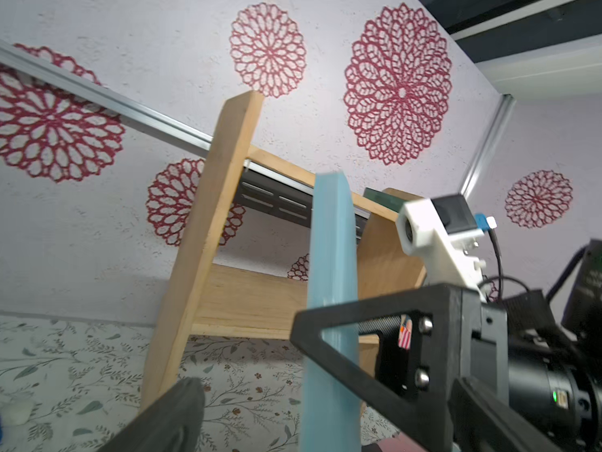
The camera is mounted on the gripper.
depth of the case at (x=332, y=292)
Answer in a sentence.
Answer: The depth at the case at (x=332, y=292) is 14.4 centimeters.
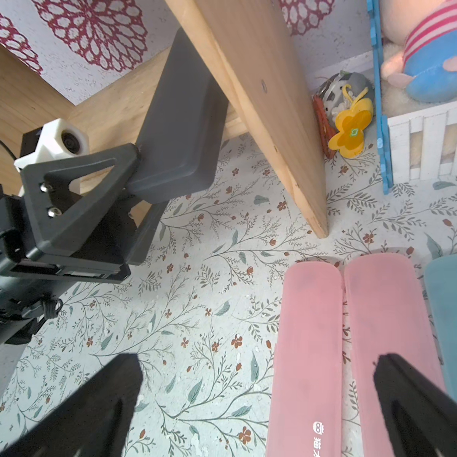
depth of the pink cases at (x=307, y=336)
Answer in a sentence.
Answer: The depth at the pink cases at (x=307, y=336) is 30.2 centimeters.
